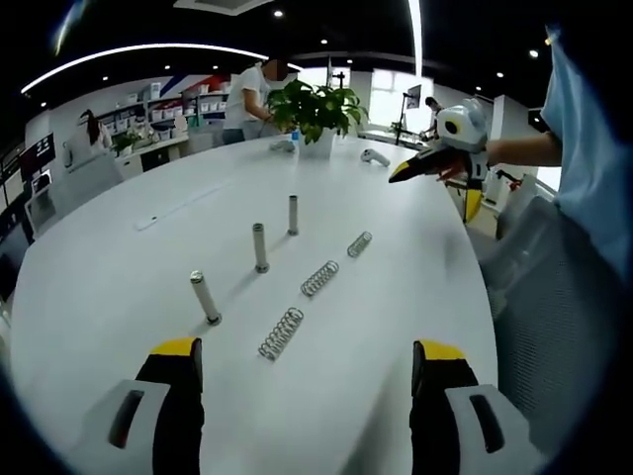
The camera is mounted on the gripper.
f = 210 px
* **range delta the point at (219, 273) minus the point at (261, 340) (centimeters):** 6.5
* **range delta the point at (195, 302) minus the point at (273, 363) (centimeters):** 4.3
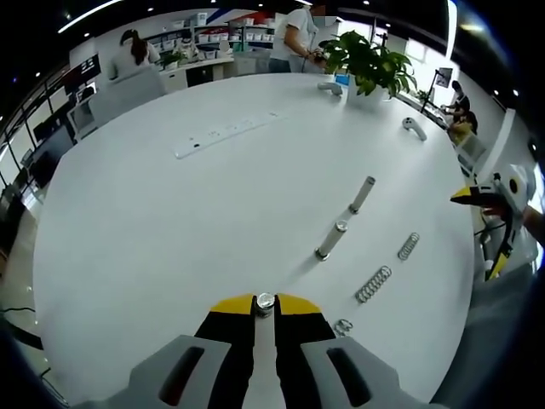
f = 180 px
* **range delta the point at (410, 129) minus the point at (281, 244) (centimeters):** 33.7
